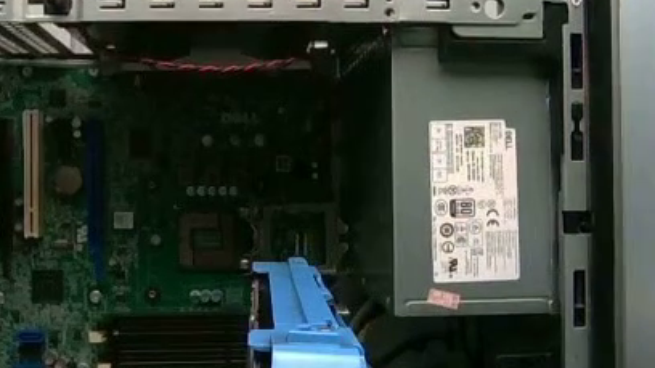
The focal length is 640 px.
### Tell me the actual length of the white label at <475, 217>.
7.7 centimetres

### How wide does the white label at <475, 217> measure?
4.2 centimetres

